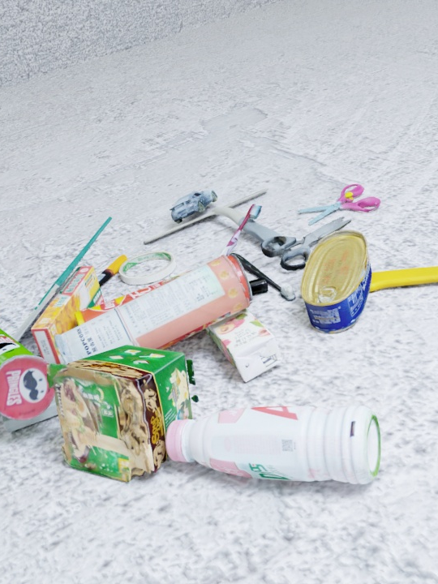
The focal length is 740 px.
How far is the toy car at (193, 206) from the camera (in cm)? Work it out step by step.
Opposite edges: (170, 215), (216, 194)
Physical size across the view ≈ 8.5 cm
Size in pixels = √((216 − 170)² + (215 − 194)²) = 51 px
Depth = focal length × physical size ÷ size in pixels = 740 × 8.5 ÷ 51 = 123.3 cm
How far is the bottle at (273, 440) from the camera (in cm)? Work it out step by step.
Opposite edges: (165, 444), (381, 446)
Physical size across the view ≈ 19.9 cm
Size in pixels = √((381 − 165)² + (446 − 444)²) = 216 px
Depth = focal length × physical size ÷ size in pixels = 740 × 19.9 ÷ 216 = 68.2 cm
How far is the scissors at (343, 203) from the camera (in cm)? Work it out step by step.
Opposite edges: (298, 213), (372, 196)
Physical size across the view ≈ 11.9 cm
Size in pixels = √((372 − 298)² + (213 − 196)²) = 76 px
Depth = focal length × physical size ÷ size in pixels = 740 × 11.9 ÷ 76 = 115.9 cm
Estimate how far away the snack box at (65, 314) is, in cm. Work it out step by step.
Opposite edges: (91, 266), (40, 355)
Physical size across the view ≈ 13.3 cm
Size in pixels = √((91 − 40)² + (355 − 266)²) = 103 px
Depth = focal length × physical size ÷ size in pixels = 740 × 13.3 ÷ 103 = 95.6 cm
